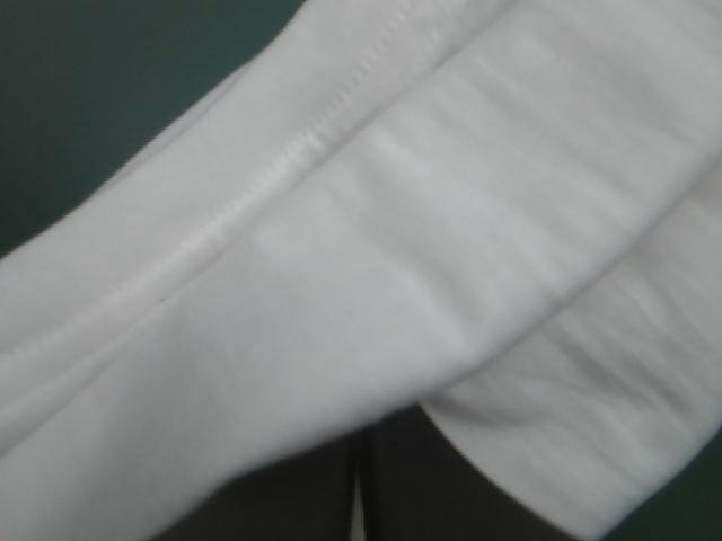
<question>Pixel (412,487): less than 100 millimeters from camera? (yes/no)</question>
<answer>Yes</answer>
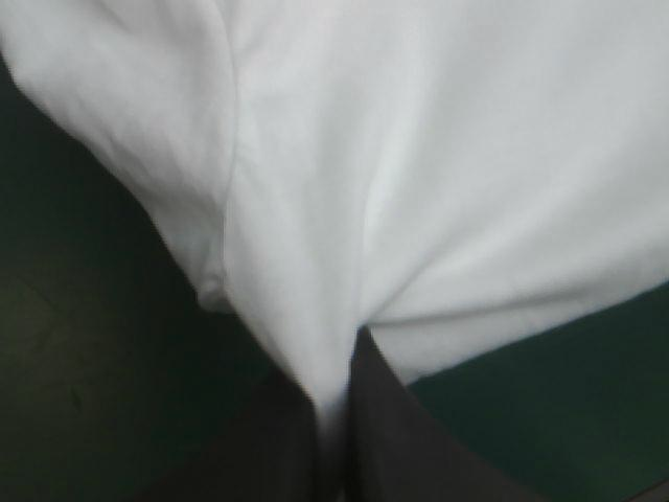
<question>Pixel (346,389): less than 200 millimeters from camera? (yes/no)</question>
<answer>Yes</answer>
